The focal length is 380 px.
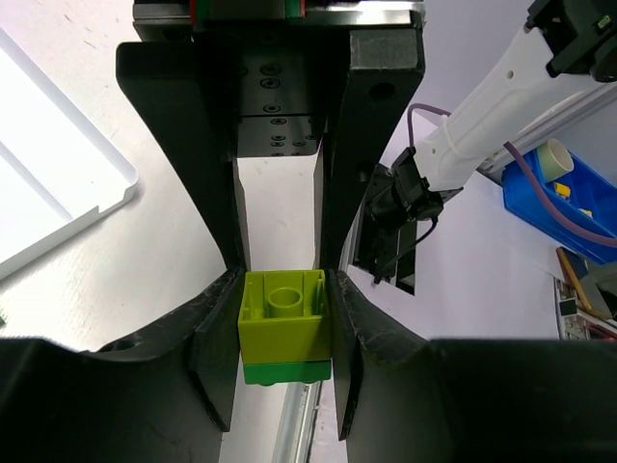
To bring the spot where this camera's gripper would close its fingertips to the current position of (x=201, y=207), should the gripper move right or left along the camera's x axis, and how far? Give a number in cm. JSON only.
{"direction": "left", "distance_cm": 3.1}

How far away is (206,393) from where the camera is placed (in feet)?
0.280

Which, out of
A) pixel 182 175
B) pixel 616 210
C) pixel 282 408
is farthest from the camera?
pixel 616 210

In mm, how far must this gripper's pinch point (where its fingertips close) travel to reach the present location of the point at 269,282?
8

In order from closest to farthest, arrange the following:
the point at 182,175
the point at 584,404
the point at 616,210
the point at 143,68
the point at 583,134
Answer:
the point at 584,404 < the point at 143,68 < the point at 182,175 < the point at 583,134 < the point at 616,210

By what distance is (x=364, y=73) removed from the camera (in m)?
0.098

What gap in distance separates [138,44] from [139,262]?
0.341 m

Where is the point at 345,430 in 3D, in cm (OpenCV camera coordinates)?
(1.1, 4.8, 9.1)

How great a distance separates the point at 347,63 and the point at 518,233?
2.687ft

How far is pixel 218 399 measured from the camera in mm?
97

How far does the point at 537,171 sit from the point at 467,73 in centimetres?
24.8

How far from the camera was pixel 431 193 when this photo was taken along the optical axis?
0.471 m

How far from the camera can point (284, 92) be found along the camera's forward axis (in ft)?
0.422

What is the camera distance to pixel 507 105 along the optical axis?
13.26 inches

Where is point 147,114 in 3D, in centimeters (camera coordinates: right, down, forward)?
(-4.4, -3.4, 10.6)

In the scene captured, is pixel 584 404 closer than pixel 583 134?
Yes

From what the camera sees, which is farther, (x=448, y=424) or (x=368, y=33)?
(x=368, y=33)

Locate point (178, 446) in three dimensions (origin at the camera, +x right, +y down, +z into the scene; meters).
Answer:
(-0.024, 0.042, 0.074)

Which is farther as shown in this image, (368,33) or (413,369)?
(368,33)

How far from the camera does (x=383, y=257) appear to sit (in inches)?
22.27

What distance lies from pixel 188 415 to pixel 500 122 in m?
0.378

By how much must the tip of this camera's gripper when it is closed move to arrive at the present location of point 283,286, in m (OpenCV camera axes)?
(-0.002, 0.004, 0.000)

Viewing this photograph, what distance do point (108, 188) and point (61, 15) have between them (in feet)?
0.816

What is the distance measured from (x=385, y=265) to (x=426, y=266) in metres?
0.097

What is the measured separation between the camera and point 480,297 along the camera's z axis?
651 mm

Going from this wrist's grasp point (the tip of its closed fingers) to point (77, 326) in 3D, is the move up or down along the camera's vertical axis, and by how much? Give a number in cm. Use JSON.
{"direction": "down", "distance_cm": 6.9}

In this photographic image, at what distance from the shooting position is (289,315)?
0.137 metres
